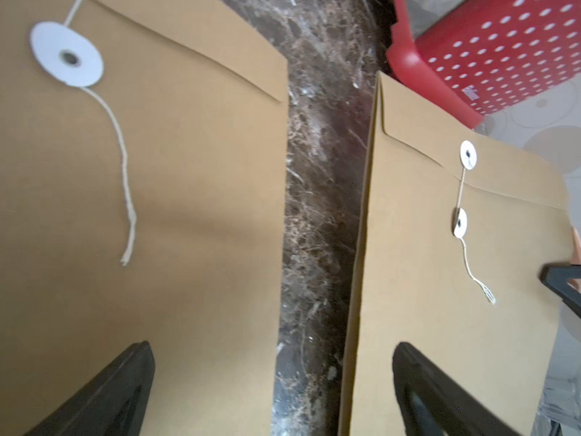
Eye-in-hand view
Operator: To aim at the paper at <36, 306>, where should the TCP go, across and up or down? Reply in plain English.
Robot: Lining the jaws up with the paper at <36, 306> requires a translation of 8.4cm left and 2.2cm up.
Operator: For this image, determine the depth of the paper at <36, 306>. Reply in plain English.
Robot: The estimated depth of the paper at <36, 306> from the camera is 8.8cm.
